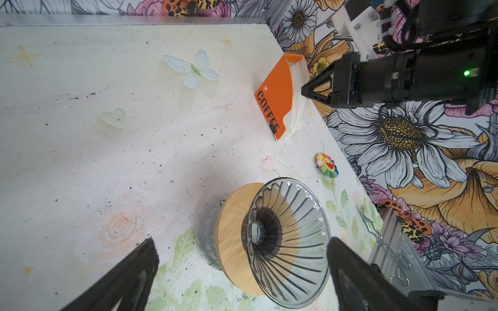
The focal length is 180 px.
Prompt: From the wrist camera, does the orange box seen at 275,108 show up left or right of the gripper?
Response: Right.

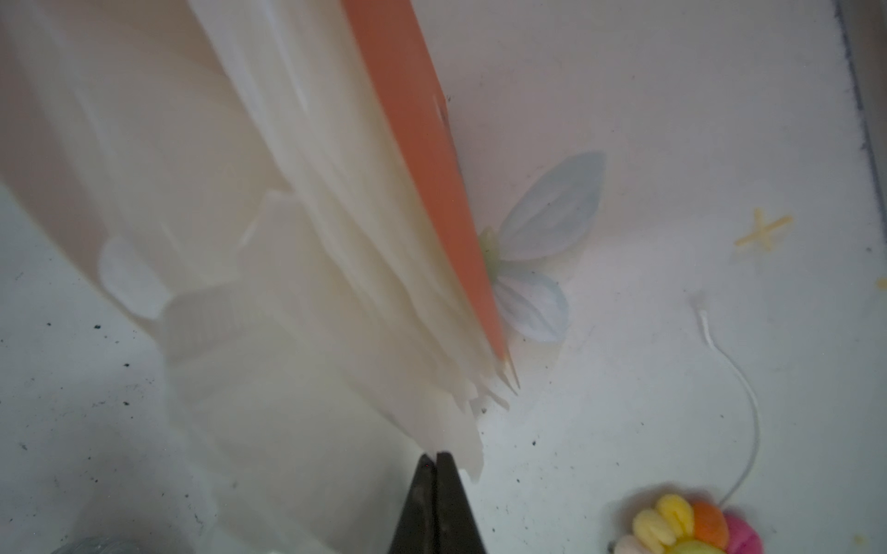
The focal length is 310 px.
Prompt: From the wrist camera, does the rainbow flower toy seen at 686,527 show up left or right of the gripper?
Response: Right.

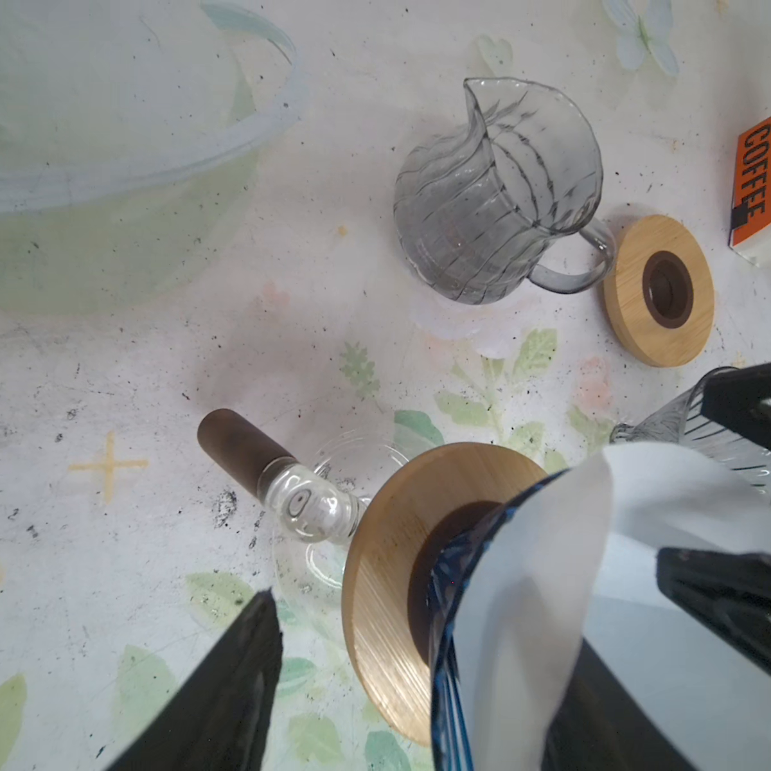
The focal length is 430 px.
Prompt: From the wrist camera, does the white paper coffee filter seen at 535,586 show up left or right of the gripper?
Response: Right.

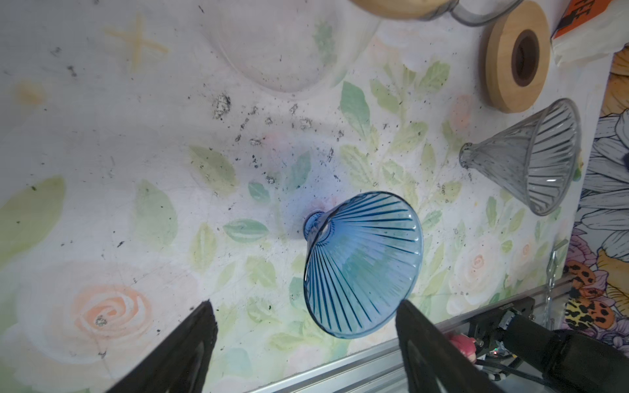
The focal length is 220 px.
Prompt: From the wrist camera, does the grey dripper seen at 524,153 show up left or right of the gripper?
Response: Right.

